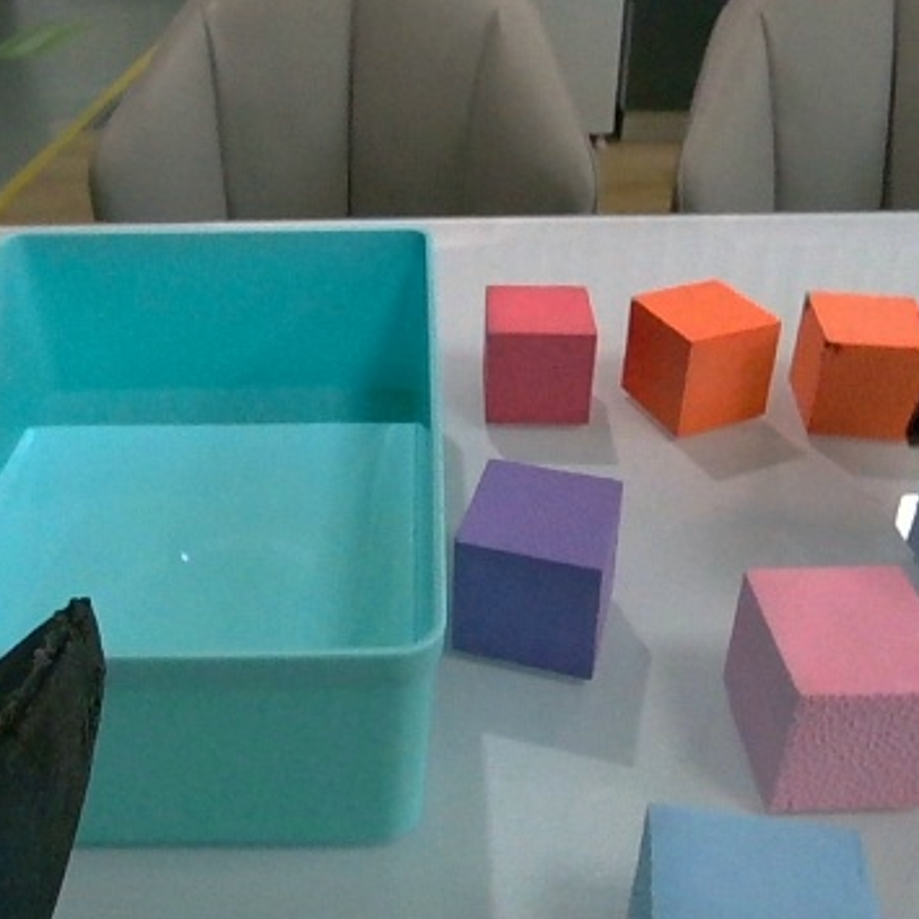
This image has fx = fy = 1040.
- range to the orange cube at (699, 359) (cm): 54.4
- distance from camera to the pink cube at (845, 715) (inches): 13.2
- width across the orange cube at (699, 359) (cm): 7.8
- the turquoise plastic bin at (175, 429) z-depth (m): 0.578
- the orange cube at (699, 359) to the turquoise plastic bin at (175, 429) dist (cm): 28.7
